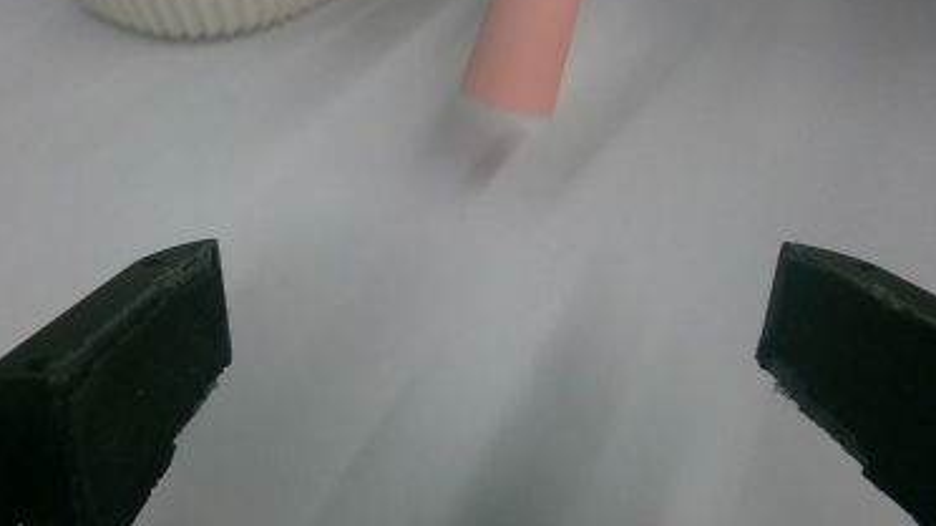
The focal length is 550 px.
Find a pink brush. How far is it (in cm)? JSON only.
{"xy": [514, 74], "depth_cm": 15.7}
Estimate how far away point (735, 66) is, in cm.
24.1
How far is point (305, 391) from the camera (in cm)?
14.6
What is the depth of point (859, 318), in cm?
7.3
